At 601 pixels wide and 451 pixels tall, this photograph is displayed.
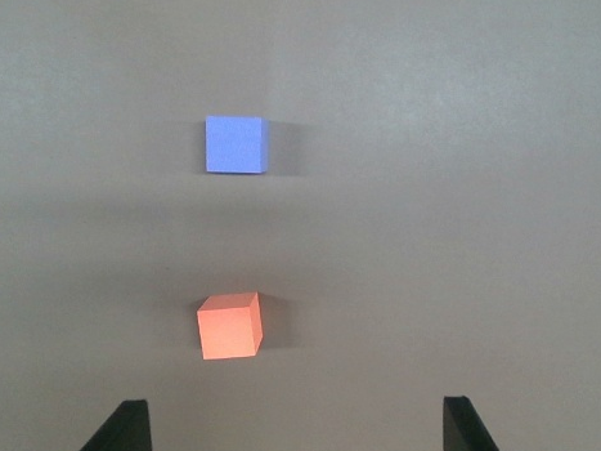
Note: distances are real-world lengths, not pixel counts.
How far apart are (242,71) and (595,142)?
42.8cm

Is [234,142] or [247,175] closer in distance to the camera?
[234,142]

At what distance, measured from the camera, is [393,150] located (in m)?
0.592

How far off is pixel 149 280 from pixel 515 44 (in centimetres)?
52.7

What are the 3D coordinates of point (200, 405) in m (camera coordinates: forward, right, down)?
(0.669, -0.133, 0.239)

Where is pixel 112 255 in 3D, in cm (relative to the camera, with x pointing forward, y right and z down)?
(64.1, -23.6, 3.8)

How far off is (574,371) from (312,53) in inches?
20.53

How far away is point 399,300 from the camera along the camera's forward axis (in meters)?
0.625

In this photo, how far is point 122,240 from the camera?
636 millimetres

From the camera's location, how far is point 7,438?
698mm

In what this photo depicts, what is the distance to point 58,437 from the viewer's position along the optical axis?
0.692 meters

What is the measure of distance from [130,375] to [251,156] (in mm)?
345

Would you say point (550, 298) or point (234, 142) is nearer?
point (234, 142)

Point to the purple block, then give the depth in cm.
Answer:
[234, 144], 54.5 cm

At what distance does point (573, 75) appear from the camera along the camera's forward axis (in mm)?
562

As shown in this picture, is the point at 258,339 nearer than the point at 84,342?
Yes

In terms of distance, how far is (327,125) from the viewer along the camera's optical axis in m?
0.593

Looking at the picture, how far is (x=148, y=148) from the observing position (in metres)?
0.614

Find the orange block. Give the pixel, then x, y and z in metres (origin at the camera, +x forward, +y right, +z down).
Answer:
(229, 326), at (0.584, -0.082, 0.117)
